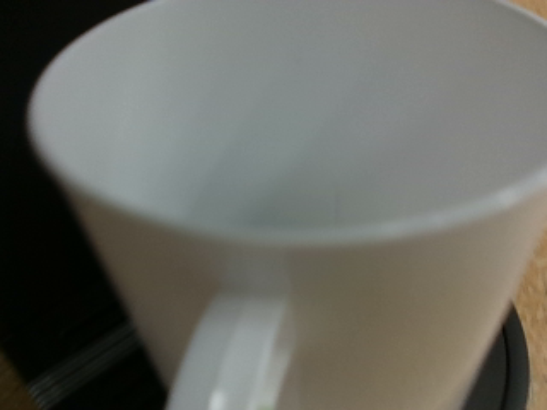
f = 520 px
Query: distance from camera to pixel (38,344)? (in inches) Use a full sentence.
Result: From where the picture was taken, pixel (38,344) is about 5.3 in away.
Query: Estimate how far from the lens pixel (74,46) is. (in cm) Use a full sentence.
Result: The distance between the lens and pixel (74,46) is 7.7 cm.
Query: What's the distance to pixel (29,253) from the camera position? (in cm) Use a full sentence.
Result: The distance from the camera to pixel (29,253) is 13.1 cm.
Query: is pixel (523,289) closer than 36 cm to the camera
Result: yes
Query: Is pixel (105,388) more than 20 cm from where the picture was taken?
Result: no
